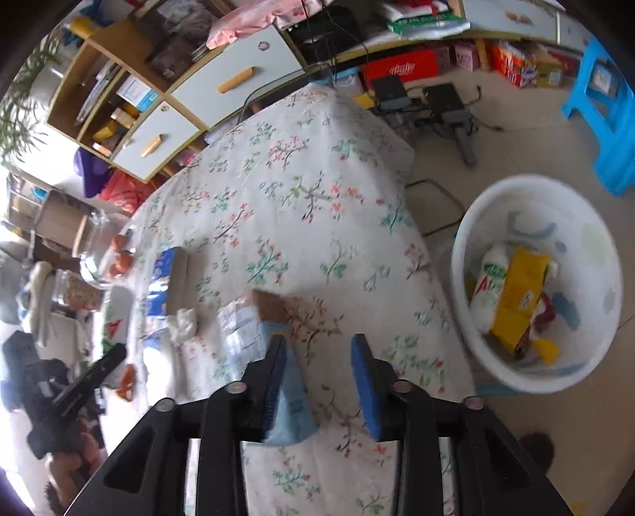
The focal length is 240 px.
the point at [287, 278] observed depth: 21 centimeters
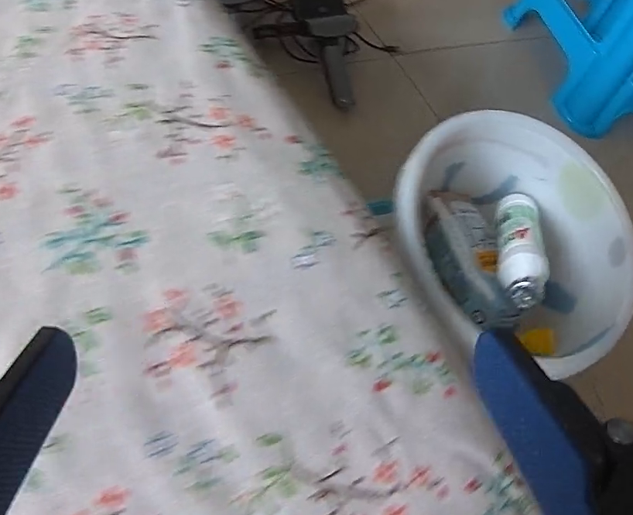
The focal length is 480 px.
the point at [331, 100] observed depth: 71 centimeters
